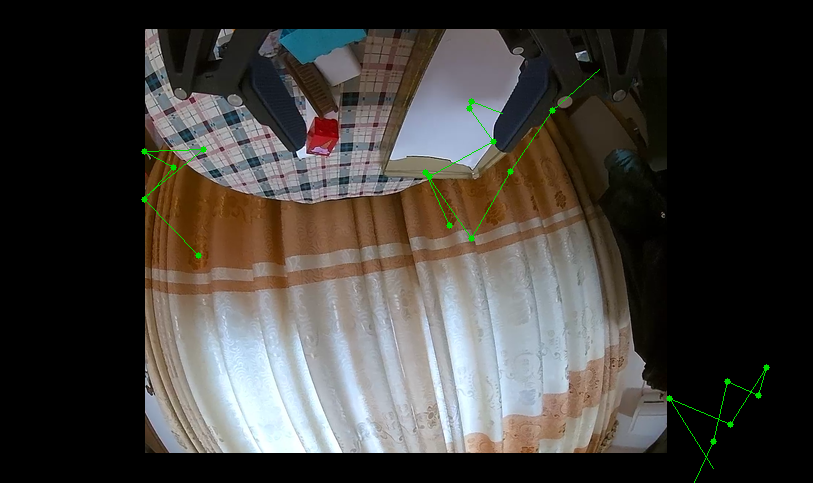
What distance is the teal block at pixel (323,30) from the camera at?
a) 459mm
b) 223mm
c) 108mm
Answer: c)
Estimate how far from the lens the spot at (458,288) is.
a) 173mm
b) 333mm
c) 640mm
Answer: c)
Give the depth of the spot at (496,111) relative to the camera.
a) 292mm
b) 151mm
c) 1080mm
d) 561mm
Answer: a)
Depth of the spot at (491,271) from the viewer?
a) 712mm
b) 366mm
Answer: a)
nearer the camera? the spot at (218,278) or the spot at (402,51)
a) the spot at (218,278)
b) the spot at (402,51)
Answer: b)
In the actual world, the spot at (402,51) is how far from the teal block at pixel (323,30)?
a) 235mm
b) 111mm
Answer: b)
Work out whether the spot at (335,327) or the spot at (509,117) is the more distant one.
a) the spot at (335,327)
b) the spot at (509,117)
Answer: a)
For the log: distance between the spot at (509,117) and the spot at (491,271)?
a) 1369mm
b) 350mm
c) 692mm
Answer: c)
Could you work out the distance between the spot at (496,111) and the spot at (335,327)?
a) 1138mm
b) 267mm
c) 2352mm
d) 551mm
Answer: d)
